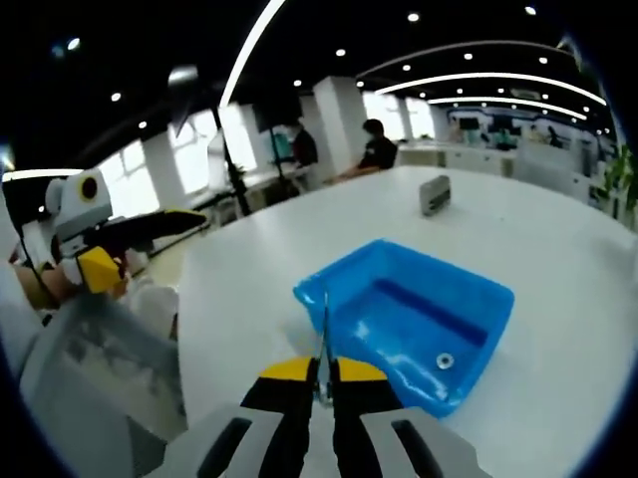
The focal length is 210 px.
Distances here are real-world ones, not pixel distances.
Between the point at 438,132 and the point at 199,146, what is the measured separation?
649.7 centimetres

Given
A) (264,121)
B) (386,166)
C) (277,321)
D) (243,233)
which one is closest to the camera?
(277,321)

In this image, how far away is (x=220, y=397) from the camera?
14.9 centimetres

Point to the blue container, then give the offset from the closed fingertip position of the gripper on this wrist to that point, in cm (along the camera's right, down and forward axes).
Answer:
(404, 319), offset (7.8, 0.3, 6.9)

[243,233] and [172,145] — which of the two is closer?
[243,233]

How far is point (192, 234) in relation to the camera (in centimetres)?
359.4

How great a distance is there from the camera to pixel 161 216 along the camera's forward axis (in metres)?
0.164

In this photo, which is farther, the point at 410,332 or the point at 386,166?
the point at 386,166

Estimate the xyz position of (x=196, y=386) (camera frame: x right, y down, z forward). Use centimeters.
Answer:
(-13.1, 13.8, 16.0)

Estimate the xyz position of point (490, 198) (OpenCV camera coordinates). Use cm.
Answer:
(46.4, -15.5, 42.9)

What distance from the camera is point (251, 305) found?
0.272m

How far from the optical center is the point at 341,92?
296.0 centimetres

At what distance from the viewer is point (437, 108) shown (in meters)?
4.668

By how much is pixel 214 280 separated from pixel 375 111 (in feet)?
17.988

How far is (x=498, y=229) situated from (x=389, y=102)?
5848mm

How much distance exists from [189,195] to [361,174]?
3.169 meters

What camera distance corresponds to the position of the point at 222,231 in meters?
0.645

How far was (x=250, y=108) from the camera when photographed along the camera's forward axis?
3.274 meters

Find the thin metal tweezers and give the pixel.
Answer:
(326, 334)

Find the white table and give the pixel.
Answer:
[538,250]
